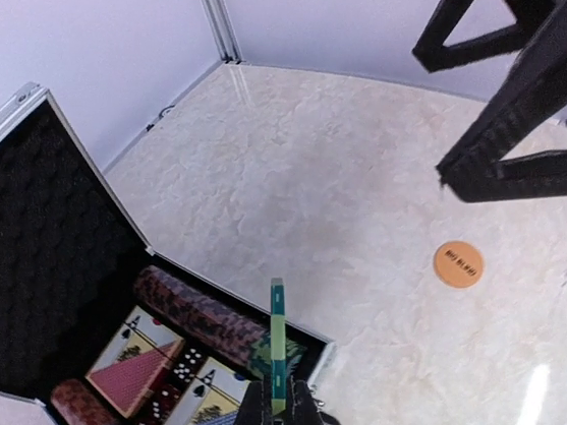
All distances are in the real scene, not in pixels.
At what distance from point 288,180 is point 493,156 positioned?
34.4 centimetres

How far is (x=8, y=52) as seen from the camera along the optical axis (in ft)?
1.108

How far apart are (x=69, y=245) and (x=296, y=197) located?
9.44 inches

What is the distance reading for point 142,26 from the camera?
51.4 cm

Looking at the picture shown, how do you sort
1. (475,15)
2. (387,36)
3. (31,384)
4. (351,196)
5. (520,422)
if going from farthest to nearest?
(387,36), (475,15), (351,196), (31,384), (520,422)

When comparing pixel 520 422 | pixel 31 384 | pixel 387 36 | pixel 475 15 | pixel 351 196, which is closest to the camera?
pixel 520 422

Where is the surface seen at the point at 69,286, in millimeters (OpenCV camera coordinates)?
(-190, 65, 277)

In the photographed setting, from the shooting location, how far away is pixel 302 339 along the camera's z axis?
0.868ft

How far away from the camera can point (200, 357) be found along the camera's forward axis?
28.0 cm

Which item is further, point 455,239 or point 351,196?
point 351,196

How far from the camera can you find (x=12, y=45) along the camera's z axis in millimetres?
339

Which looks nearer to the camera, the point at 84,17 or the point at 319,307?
the point at 319,307

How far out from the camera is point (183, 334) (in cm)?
29.8

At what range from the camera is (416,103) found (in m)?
0.465

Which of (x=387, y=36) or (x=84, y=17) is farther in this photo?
(x=387, y=36)

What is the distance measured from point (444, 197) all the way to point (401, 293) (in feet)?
0.401

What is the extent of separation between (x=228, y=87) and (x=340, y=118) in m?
0.224

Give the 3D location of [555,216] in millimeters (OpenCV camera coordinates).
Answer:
(291, 3, 310)

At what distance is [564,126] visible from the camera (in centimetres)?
38.3

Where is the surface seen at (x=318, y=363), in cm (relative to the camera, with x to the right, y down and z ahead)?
(2.6, 11.1, 24.9)

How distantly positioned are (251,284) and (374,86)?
1.145 feet

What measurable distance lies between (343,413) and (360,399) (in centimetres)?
1.8

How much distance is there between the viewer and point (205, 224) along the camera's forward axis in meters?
0.403
